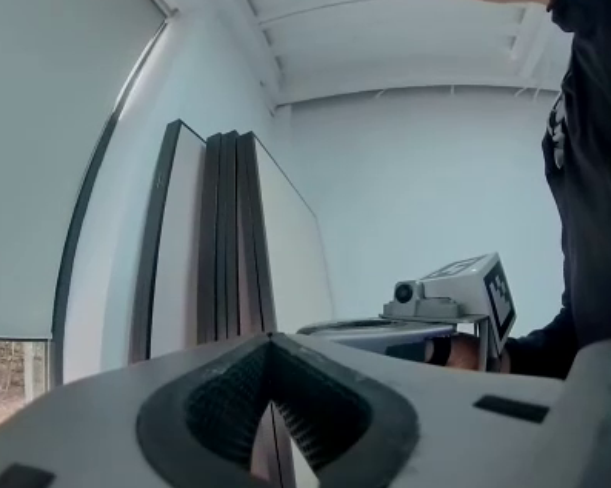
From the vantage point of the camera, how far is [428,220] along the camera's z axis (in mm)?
1339

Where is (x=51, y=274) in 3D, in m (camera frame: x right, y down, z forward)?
(-0.775, 0.117, 0.462)

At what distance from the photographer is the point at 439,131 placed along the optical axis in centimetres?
144.7

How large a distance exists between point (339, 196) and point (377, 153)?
0.412 metres

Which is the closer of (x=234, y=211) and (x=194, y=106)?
(x=234, y=211)

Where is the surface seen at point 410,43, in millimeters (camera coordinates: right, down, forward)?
(731, -1251, 1160)

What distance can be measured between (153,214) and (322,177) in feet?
3.945

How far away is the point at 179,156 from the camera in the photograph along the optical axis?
62.2 centimetres

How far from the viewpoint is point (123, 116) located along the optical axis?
0.637 meters

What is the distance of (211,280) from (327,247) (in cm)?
93.8

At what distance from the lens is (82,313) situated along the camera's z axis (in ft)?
1.462

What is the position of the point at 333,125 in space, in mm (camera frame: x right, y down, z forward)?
(232, -891, 1642)

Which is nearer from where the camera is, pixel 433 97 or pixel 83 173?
pixel 83 173

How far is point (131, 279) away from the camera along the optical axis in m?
0.524

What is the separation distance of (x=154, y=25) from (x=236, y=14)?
49.4 centimetres

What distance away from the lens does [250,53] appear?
1211 mm

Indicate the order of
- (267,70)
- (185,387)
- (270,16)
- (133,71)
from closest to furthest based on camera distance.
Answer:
(185,387) → (133,71) → (270,16) → (267,70)

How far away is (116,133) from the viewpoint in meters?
0.619

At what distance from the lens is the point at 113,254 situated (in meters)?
0.473

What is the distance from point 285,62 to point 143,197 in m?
1.420

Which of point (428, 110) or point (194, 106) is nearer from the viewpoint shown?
point (194, 106)

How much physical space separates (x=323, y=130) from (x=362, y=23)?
776 millimetres

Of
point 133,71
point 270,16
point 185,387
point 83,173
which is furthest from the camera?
point 270,16
